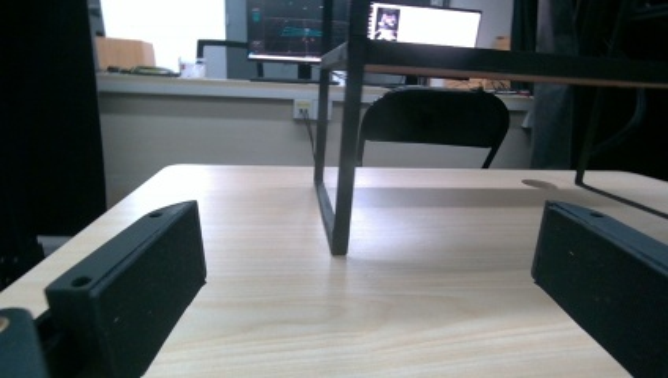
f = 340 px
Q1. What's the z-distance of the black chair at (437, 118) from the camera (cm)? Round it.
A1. about 87 centimeters

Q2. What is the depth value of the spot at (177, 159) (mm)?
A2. about 1310 millimeters

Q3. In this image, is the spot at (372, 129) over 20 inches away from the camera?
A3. yes

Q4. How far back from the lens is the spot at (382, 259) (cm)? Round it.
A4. about 28 centimeters

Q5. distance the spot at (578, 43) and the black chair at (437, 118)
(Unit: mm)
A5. about 886 millimeters

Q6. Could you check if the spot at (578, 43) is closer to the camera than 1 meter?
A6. no

